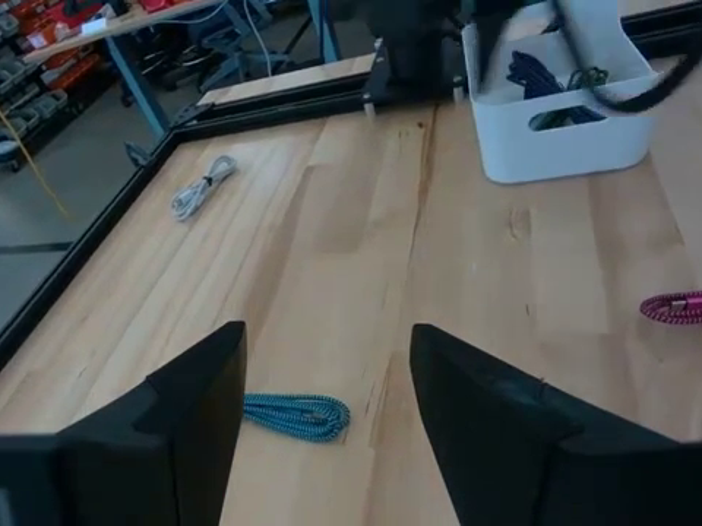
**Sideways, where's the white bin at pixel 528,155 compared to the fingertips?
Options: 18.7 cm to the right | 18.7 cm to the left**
18.7 cm to the right

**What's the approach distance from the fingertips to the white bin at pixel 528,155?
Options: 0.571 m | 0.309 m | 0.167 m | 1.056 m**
0.309 m

